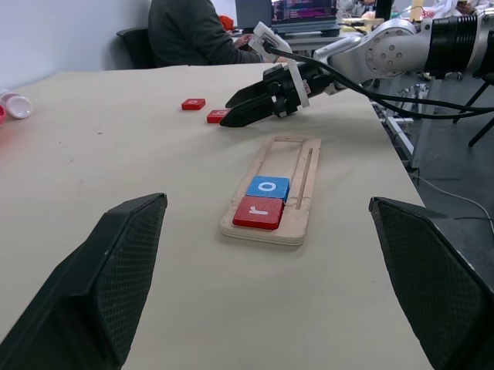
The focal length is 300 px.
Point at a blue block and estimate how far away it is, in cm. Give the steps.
Pixel: (265, 186)
Endpoints: (250, 184), (289, 190)
Apparent span = √((289 - 250)² + (190 - 184)²) = 39 px
Physical span ≈ 3.2 cm
Depth = focal length · physical span / apparent span = 300 · 3.2 / 39 = 24.6 cm
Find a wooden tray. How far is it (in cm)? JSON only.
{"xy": [290, 157], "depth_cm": 29.1}
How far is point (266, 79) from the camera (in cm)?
36.5
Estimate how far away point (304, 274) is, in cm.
18.2
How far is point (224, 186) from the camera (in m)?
0.275
